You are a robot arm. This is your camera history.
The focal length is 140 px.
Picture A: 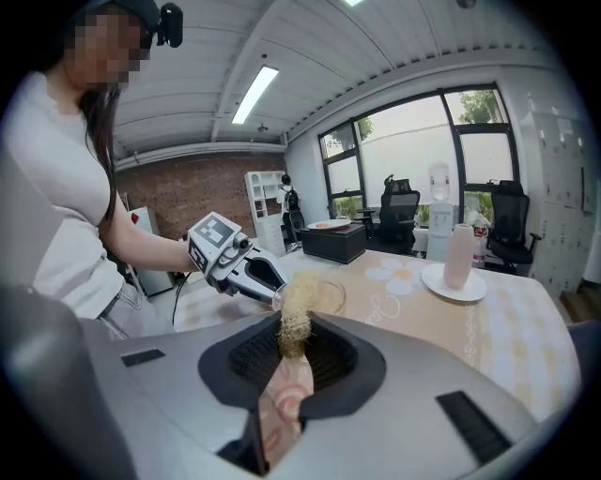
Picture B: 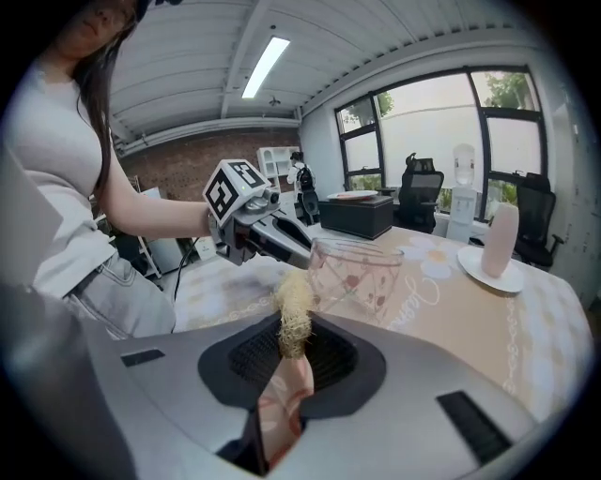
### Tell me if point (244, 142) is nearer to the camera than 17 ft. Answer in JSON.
{"value": true}

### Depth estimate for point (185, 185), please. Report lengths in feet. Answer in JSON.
{"value_ft": 7.4}

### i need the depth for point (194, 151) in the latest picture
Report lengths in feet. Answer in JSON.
{"value_ft": 7.1}

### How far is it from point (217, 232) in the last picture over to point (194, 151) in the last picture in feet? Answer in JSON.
{"value_ft": 10.7}

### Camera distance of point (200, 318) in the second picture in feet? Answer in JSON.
{"value_ft": 0.6}

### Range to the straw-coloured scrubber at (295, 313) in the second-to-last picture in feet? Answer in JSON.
{"value_ft": 0.3}

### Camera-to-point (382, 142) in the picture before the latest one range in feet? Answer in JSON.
{"value_ft": 6.3}

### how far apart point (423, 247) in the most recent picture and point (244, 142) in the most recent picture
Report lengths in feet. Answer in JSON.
{"value_ft": 11.5}

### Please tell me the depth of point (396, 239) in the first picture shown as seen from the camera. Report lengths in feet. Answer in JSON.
{"value_ft": 4.7}

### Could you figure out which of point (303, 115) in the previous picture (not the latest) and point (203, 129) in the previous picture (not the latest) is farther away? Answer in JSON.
{"value": "point (303, 115) in the previous picture (not the latest)"}

